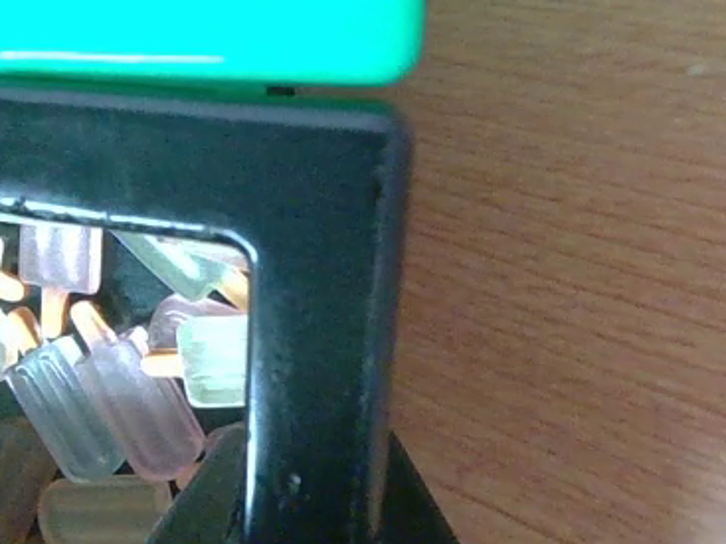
Looking at this photo, is the spot at pixel (91, 270) or the spot at pixel (163, 163) farther from where the picture was taken? The spot at pixel (91, 270) is the farther one.
Along the viewing direction, how far away is the spot at pixel (531, 4) (inches)? It's about 4.4 inches away.
What depth does the camera see the black tray at pixel (313, 317) at (inches)? Looks like 2.4 inches.
Quick check: how far is the spot at pixel (163, 163) from the black tray at pixel (313, 317) (inches)? Approximately 0.7 inches.
Depth check: is the spot at pixel (635, 262) in front of the spot at pixel (325, 444) from the camera's point of view? Write 1 for yes and 0 for no. 0
How far back from the lens is the spot at pixel (287, 167) (inches)? 2.3 inches.
